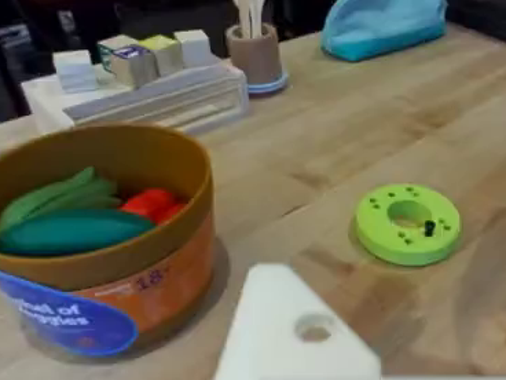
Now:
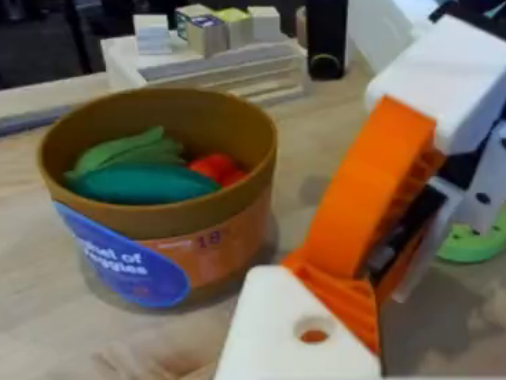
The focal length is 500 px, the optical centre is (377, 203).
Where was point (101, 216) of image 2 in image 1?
[29, 272]
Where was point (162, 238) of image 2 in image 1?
[99, 286]
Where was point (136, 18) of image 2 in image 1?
[55, 57]
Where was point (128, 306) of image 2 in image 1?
[75, 358]
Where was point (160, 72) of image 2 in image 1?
[88, 109]
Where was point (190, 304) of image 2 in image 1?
[140, 349]
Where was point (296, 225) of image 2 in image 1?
[247, 249]
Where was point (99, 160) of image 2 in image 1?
[24, 212]
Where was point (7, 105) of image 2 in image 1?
out of view
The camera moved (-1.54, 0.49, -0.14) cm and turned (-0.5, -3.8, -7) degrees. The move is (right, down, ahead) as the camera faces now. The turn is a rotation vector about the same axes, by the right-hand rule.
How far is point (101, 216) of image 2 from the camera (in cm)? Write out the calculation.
Match in image 1: (29, 272)
Lens distortion: small
Without the rotation = (29, 272) rotated by (0.5, 3.8, 7) degrees = (71, 226)
Disparity in x = 71 - 101 = -30 px
Pixels from centre = 71 - 377 = -306 px
Depth = (focal length * move right - pixels from centre * move ahead) / disparity = (500 * (-1.54) - (-306) * (-0.14)) / (-30) = (-770 - 42.84) / (-30) = -812.84 / (-30) = 27.1 cm
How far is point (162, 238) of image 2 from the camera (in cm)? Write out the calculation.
Match in image 1: (99, 286)
Lens distortion: small
Without the rotation = (99, 286) rotated by (0.5, 3.8, 7) degrees = (134, 247)
Disparity in x = 134 - 162 = -28 px
Pixels from centre = 134 - 377 = -243 px
Depth = (focal length * move right - pixels from centre * move ahead) / disparity = (500 * (-1.54) - (-243) * (-0.14)) / (-28) = (-770 - 34.02) / (-28) = -804.02 / (-28) = 28.7 cm
